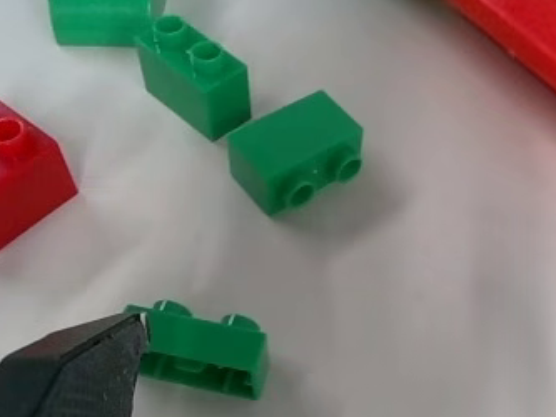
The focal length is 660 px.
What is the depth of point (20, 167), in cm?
16.7
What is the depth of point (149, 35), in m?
0.197
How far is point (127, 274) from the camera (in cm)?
17.2
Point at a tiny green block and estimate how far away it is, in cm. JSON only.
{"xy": [202, 352], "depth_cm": 14.9}
